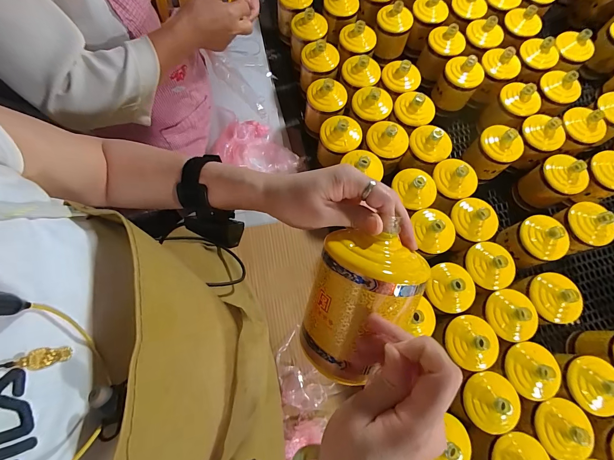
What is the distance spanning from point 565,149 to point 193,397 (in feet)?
3.116

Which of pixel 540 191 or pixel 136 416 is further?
pixel 540 191

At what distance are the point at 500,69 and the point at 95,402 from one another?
1029 millimetres

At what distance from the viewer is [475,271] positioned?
611mm

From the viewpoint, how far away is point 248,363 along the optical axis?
38.2 centimetres

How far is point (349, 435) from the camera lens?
0.200m

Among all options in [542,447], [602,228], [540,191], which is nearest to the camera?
[542,447]

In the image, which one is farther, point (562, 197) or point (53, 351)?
point (562, 197)

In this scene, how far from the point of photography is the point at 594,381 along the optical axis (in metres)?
0.540

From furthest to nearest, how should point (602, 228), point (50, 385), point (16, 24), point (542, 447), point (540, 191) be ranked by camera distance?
point (540, 191) > point (602, 228) > point (542, 447) > point (16, 24) > point (50, 385)

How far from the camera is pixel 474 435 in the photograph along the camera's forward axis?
0.589 metres

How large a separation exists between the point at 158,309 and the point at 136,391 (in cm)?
4.5

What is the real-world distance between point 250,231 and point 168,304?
0.558 meters

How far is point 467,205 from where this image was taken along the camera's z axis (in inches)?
25.79

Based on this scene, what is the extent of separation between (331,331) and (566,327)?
74.7 cm

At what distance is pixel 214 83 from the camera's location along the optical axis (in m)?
0.834

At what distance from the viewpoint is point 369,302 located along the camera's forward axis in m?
0.244

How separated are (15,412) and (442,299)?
0.606m

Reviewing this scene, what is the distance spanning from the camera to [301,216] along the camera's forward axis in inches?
10.65

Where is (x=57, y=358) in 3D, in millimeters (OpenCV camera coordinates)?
(-135, 69, 163)

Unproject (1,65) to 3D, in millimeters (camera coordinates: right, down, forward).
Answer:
(-371, -200, 368)

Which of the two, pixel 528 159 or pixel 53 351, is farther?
pixel 528 159

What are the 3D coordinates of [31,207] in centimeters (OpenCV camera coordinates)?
(-15.9, -1.3, 17.4)
